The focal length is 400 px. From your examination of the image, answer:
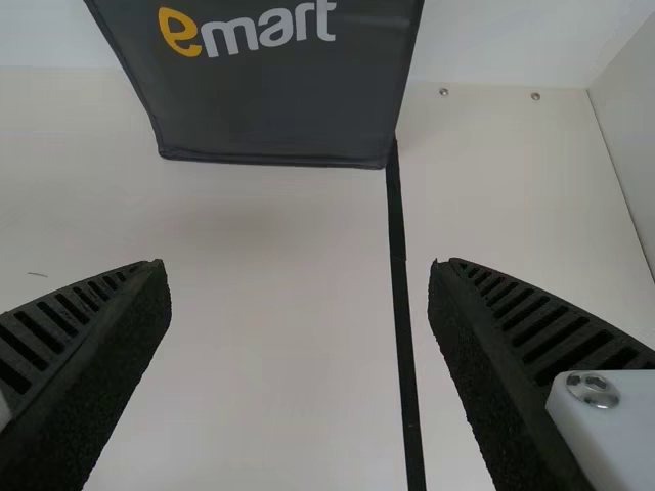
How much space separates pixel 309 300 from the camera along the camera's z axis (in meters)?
0.45

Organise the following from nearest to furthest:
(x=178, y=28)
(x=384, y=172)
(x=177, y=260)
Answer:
(x=178, y=28), (x=177, y=260), (x=384, y=172)

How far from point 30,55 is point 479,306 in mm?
689

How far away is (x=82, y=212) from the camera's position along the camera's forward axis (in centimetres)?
47.4

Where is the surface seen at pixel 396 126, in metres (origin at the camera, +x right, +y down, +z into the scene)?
(0.086, -0.150, 0.508)

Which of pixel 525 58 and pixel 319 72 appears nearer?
pixel 319 72

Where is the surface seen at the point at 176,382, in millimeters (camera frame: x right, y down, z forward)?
(-152, 137, 400)

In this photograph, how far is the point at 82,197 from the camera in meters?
0.48

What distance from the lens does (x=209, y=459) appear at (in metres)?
0.37

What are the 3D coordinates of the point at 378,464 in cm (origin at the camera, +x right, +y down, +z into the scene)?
(4.8, 21.1, 38.2)

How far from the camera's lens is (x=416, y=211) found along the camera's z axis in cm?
50.2

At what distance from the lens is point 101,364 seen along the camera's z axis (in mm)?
111

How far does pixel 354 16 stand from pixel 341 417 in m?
0.37

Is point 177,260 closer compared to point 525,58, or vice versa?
point 177,260

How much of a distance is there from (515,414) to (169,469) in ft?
1.22

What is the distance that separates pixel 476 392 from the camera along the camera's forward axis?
12.0 centimetres

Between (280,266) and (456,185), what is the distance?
251mm

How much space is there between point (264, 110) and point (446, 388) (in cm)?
35.2

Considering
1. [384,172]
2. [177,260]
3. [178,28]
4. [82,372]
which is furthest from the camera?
[384,172]

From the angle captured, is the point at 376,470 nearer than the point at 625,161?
Yes

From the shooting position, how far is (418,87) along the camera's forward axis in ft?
1.94

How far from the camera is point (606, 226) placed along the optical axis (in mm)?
511
